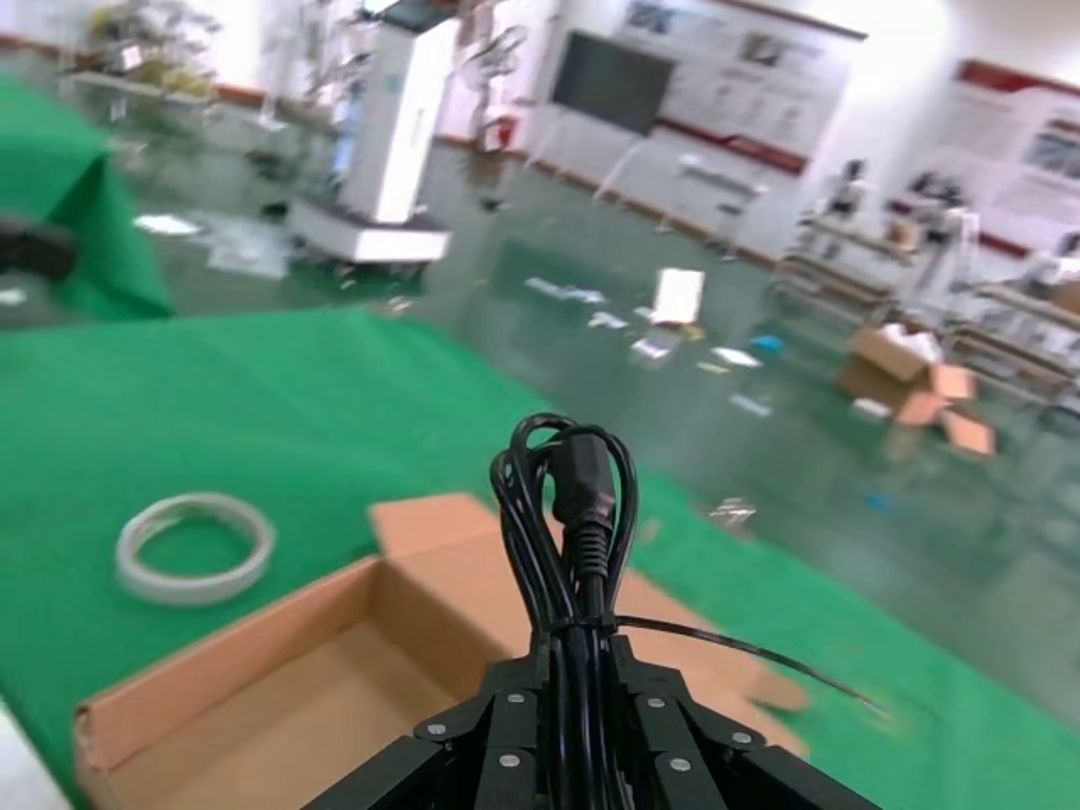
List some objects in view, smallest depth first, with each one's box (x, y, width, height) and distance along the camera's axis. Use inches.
open cardboard box: [76, 494, 731, 316]; 14.3 in
white tape roll: [115, 493, 160, 113]; 15.7 in
white paper sheet: [135, 214, 66, 22]; 112.3 in
white robot cabinet: [289, 0, 170, 275]; 121.5 in
open cardboard box: [837, 326, 137, 99]; 149.7 in
white paper sheet: [653, 268, 52, 56]; 162.7 in
white paper sheet: [710, 348, 51, 20]; 164.7 in
blue plastic piece: [749, 334, 36, 19]; 187.9 in
metal cart: [943, 284, 137, 123]; 223.8 in
metal cart: [770, 216, 145, 108]; 248.1 in
black display screen: [552, 32, 121, 103]; 265.5 in

